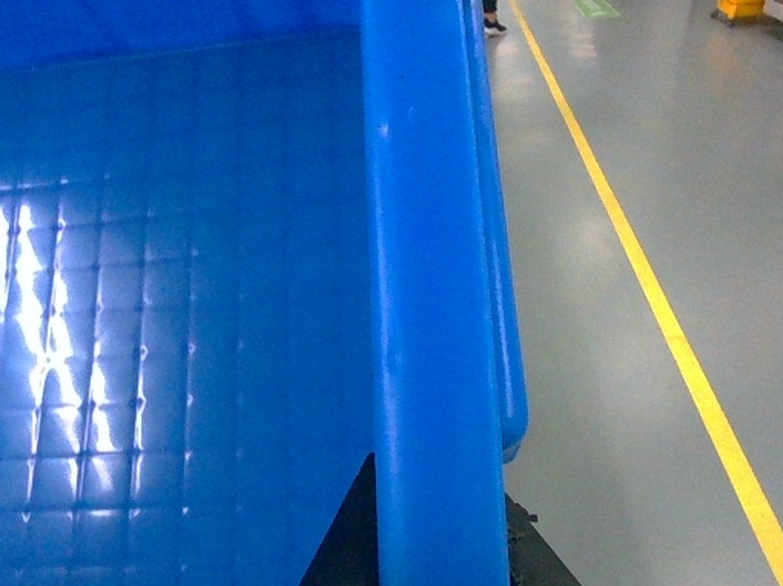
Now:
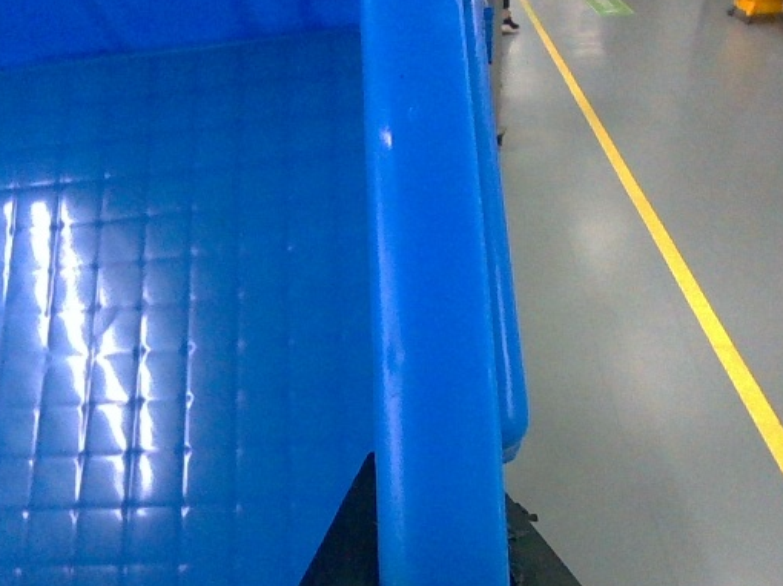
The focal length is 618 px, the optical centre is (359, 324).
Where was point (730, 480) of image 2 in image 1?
[672, 478]
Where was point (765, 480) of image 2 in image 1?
[707, 478]
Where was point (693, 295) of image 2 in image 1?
[655, 296]
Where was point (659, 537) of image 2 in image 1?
[598, 533]
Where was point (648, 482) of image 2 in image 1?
[593, 480]
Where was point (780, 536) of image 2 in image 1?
[716, 531]
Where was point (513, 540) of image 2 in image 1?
on the gripper
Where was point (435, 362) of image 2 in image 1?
moved
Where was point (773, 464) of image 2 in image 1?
[716, 462]
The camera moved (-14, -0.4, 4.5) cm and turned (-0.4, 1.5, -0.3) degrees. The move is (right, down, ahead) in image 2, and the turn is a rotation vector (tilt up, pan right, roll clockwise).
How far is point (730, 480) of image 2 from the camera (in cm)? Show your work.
Match in image 1: (672, 478)
Lens distortion: small
Corrected for the turn = (672, 478) rotated by (0.4, -1.5, 0.3) degrees = (651, 473)
Shift in x = 651 − 730 = -79 px
Pixels from centre = 651 − 359 = 292 px
Depth = (focal length × move right − pixels from centre × move ahead) / shift = (618 × (-14) − 292 × 4.5) / (-79) = (-8652 − 1314) / (-79) = -9966 / (-79) = 126.2 cm
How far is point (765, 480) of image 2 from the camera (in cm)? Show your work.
Match in image 1: (707, 478)
Lens distortion: small
Corrected for the turn = (707, 478) rotated by (0.4, -1.5, 0.3) degrees = (685, 473)
Shift in x = 685 − 765 = -80 px
Pixels from centre = 685 − 359 = 326 px
Depth = (focal length × move right − pixels from centre × move ahead) / shift = (618 × (-14) − 326 × 4.5) / (-80) = (-8652 − 1467) / (-80) = -10119 / (-80) = 126.5 cm
